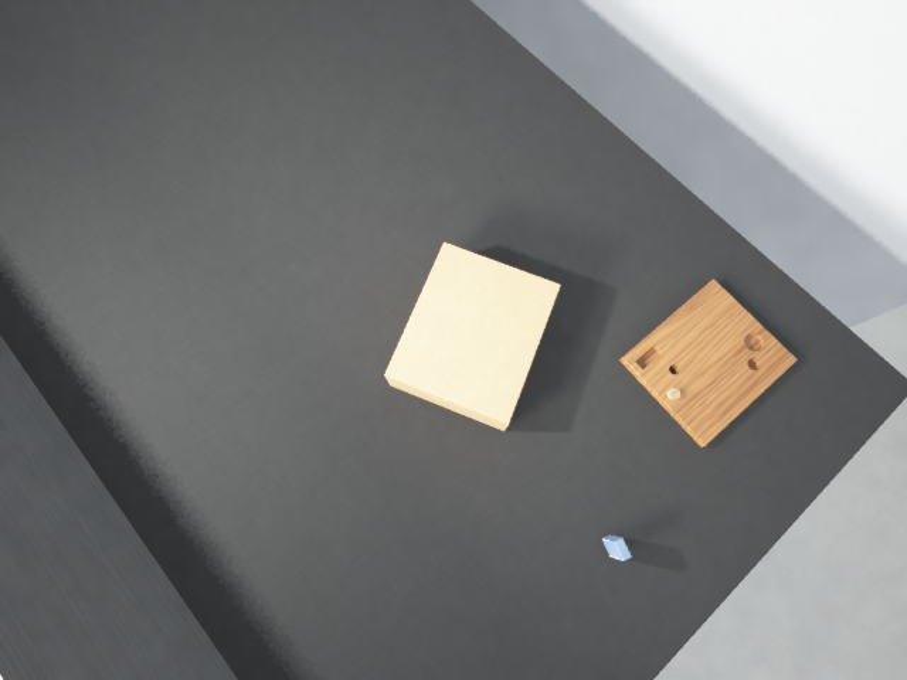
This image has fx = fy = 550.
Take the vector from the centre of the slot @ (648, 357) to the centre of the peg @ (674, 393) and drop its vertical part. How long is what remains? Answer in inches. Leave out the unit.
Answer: 2
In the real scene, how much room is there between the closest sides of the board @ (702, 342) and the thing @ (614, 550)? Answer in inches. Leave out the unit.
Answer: 6
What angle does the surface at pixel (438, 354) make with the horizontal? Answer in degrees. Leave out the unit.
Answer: 0
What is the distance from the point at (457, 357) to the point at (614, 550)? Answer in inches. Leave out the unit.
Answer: 11
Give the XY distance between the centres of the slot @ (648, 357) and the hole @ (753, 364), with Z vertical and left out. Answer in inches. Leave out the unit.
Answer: 5
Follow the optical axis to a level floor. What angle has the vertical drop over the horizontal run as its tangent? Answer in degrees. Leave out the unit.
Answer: 74
